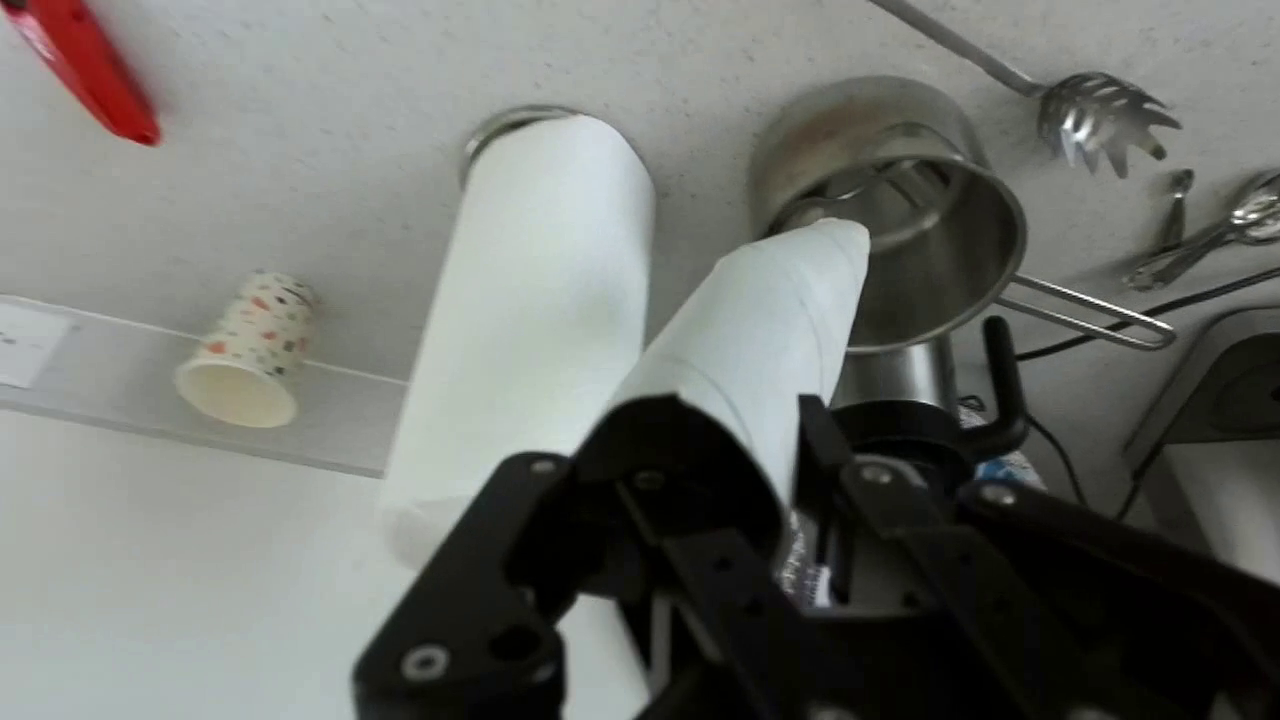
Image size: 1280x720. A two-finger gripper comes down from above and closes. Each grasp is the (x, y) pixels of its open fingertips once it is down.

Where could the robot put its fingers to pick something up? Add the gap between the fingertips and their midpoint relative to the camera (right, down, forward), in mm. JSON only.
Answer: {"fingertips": [[1052, 167], [1134, 62]], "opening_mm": 79, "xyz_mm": [292, -161, 482]}

